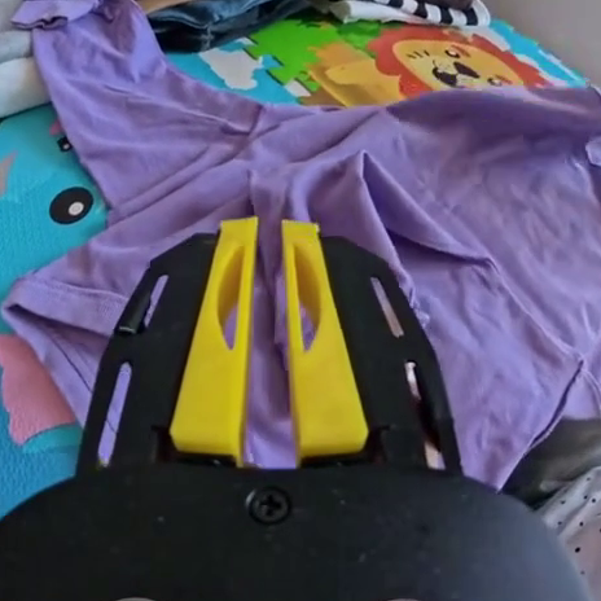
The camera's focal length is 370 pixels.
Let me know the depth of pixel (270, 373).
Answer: 13.0 inches
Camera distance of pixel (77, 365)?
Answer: 11.9 inches
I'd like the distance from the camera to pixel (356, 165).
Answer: 13.9 inches
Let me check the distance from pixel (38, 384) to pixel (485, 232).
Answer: 21.3 inches
